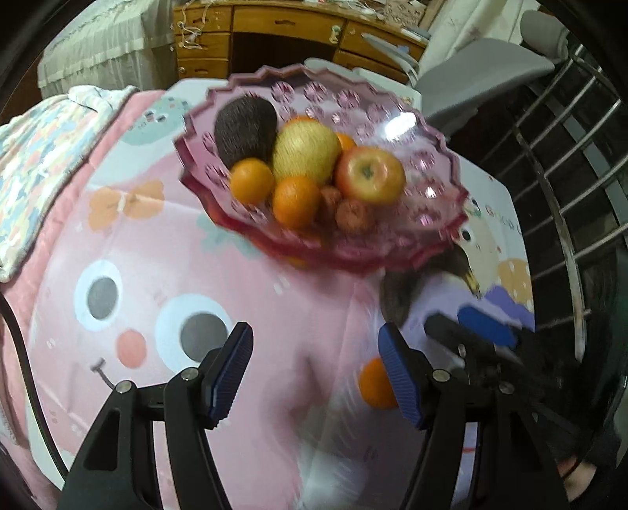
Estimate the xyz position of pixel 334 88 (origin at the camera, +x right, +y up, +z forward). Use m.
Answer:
(0.028, 0.229, 0.248)

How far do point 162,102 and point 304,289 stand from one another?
0.366 m

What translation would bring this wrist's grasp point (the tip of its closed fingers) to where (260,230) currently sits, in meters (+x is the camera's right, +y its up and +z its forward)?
(-0.031, 0.056, 0.009)

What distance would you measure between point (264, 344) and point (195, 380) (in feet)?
0.365

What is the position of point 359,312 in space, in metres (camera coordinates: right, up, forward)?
(0.041, -0.040, 0.207)

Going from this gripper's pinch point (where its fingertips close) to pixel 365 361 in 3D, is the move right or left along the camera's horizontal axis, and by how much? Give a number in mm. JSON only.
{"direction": "right", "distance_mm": 45}

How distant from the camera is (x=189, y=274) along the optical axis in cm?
18.8

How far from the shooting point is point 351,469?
0.153 metres

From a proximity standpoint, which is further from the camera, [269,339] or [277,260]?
[277,260]

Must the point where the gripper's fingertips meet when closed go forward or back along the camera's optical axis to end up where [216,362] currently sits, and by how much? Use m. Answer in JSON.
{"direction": "back", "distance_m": 0.046}

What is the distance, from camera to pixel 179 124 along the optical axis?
247mm

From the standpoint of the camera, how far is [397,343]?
0.321 ft

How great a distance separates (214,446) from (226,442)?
1.2 cm

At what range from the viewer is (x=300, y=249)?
0.459 ft

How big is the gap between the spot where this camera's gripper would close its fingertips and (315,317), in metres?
0.068

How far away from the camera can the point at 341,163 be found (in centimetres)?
19.3

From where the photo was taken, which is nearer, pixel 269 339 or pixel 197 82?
pixel 269 339

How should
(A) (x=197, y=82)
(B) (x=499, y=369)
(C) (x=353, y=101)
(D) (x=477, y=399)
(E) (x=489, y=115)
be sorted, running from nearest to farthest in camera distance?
(D) (x=477, y=399), (B) (x=499, y=369), (C) (x=353, y=101), (A) (x=197, y=82), (E) (x=489, y=115)

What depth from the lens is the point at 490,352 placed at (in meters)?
0.102

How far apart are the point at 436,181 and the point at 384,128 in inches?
3.98

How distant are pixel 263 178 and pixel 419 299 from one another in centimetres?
18.2

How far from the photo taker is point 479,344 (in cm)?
11.3

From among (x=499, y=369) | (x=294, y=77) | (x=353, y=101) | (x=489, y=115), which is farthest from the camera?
(x=489, y=115)

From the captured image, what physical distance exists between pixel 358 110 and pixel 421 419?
0.321m

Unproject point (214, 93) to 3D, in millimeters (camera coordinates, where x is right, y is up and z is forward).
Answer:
(-100, 176, 184)

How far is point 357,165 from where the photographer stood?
0.621 feet

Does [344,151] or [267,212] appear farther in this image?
[344,151]
